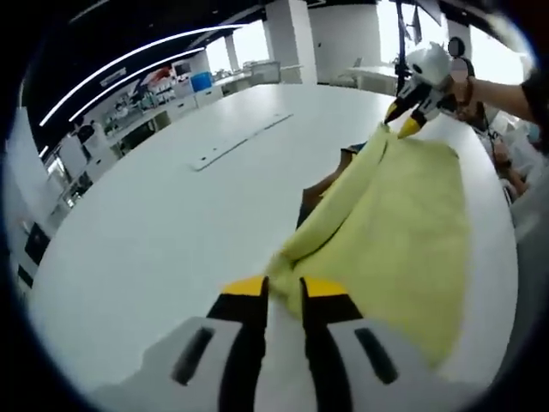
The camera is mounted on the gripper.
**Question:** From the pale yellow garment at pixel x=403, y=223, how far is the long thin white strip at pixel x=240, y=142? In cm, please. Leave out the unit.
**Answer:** 33.3

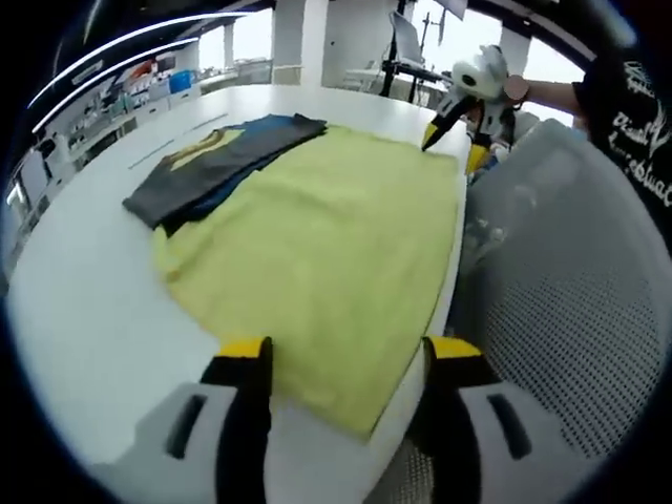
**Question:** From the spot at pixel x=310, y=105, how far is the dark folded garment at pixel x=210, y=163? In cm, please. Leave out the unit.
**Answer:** 35.1

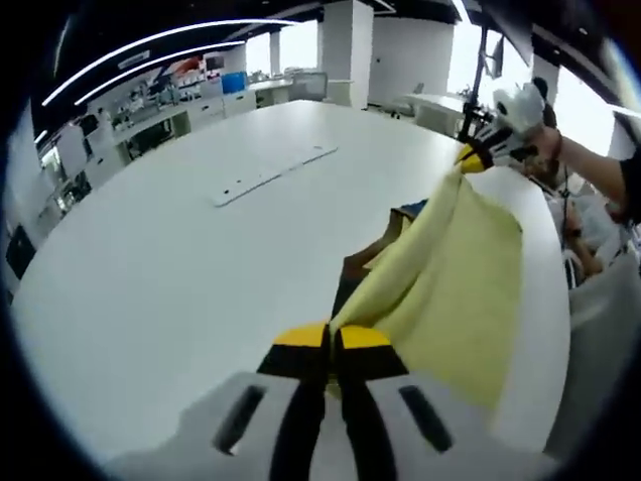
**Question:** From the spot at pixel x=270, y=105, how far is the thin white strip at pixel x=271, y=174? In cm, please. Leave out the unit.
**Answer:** 314.6

